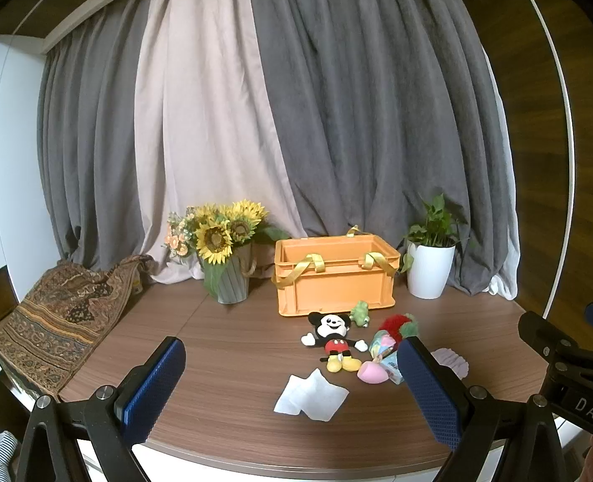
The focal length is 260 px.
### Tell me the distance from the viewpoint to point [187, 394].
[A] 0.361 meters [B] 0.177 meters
A

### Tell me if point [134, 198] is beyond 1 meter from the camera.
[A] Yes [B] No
B

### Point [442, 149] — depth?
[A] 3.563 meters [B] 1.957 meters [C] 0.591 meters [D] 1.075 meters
C

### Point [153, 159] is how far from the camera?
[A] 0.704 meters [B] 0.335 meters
A

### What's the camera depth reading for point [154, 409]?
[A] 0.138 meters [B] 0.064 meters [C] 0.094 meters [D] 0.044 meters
B

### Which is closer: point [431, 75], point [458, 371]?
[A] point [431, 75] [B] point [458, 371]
B

